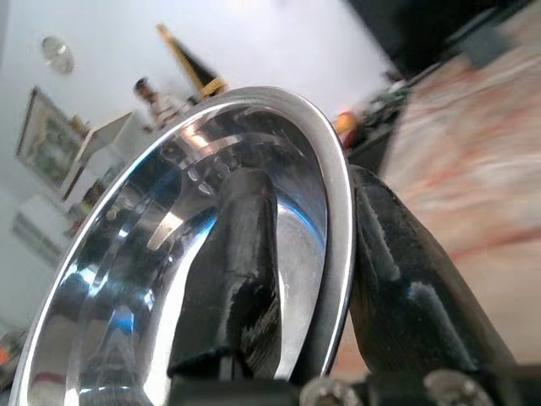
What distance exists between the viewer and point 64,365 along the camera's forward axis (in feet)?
0.45

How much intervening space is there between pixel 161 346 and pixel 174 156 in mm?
86

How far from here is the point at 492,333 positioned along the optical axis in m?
0.07

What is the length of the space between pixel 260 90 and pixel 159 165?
0.07 meters

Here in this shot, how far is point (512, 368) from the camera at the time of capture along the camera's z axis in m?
0.06

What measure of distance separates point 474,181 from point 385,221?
0.38m

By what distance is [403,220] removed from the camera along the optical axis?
6.8 centimetres

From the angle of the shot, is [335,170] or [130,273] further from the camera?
[130,273]

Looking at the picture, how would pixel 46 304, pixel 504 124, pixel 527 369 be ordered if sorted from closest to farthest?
1. pixel 527 369
2. pixel 46 304
3. pixel 504 124

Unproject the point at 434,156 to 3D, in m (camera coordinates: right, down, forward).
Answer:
(0.244, -0.063, 0.502)

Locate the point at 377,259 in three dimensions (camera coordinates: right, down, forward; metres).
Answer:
(0.020, 0.011, 0.063)

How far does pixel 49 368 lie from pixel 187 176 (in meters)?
0.10

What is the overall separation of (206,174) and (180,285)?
0.06 m

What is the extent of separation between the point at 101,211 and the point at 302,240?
0.10 meters

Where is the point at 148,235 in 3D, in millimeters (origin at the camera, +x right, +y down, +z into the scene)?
(-60, 18, 170)

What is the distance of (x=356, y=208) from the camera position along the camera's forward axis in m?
0.07

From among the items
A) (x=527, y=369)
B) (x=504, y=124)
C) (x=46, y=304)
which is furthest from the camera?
(x=504, y=124)

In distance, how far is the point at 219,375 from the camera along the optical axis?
0.06 m

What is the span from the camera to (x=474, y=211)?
13.31 inches

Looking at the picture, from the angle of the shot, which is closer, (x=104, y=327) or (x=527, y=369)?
(x=527, y=369)

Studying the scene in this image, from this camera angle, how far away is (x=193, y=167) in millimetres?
162

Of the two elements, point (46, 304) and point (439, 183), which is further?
point (439, 183)

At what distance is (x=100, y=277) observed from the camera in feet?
0.53
